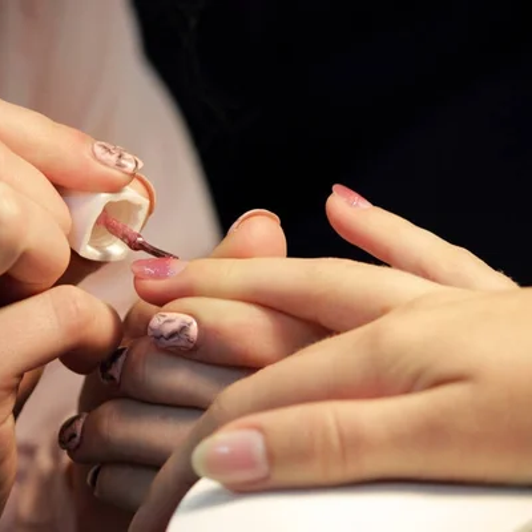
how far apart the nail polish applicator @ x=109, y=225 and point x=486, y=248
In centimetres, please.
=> 14.0 cm
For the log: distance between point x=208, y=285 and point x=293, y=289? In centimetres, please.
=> 2.6 cm
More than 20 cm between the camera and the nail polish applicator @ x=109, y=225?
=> Yes
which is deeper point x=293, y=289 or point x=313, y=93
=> Point x=313, y=93
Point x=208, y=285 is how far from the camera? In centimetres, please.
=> 31.6 cm
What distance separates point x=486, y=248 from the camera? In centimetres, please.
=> 40.2 cm
